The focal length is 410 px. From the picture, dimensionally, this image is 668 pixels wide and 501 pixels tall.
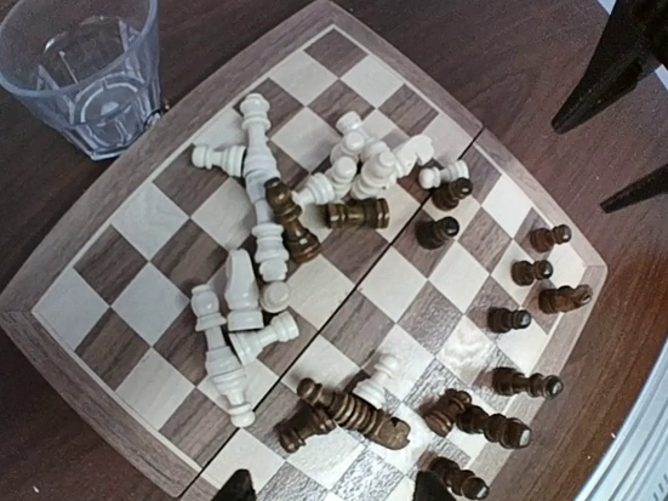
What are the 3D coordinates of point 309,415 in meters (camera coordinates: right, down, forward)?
(-0.011, 0.077, 0.182)

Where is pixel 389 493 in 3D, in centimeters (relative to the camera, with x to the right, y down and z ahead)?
(3.1, 13.1, 19.3)

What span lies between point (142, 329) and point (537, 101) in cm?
34.2

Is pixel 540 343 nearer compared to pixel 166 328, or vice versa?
pixel 166 328

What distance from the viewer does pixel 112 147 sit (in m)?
0.21

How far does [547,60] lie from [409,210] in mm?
248

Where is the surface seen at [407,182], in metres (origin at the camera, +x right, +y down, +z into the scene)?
(0.042, -0.039, 0.231)

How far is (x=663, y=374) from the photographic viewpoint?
0.29m

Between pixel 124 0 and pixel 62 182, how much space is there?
0.11 m

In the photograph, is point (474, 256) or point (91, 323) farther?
point (474, 256)

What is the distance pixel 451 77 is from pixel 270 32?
141mm

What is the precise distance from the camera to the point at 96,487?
0.18 meters

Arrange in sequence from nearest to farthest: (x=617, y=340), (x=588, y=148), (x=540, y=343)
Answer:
(x=540, y=343) < (x=617, y=340) < (x=588, y=148)

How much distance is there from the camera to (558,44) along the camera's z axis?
338 millimetres

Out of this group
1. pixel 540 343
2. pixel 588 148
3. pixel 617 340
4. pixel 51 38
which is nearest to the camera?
pixel 51 38

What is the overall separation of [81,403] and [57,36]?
199mm

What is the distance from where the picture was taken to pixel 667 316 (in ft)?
1.00

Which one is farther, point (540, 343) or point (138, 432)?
point (540, 343)

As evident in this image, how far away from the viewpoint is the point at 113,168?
7.74 inches

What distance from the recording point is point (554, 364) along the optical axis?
0.23m

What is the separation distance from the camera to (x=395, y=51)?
0.25 meters

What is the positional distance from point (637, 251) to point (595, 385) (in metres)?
0.13

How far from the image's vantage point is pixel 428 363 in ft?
0.70
